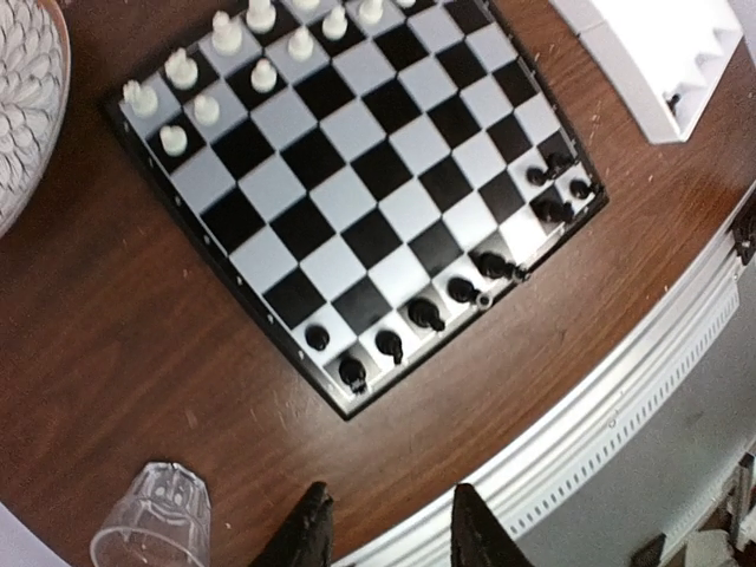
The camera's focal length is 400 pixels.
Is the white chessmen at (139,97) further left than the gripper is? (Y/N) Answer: Y.
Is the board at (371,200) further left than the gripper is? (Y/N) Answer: Y.
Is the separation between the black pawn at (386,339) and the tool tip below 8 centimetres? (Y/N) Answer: N.
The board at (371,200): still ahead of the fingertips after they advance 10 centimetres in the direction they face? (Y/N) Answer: Y.
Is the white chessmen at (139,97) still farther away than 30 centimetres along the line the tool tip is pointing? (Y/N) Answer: N.
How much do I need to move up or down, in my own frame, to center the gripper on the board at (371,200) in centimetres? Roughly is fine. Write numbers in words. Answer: Up: four centimetres.
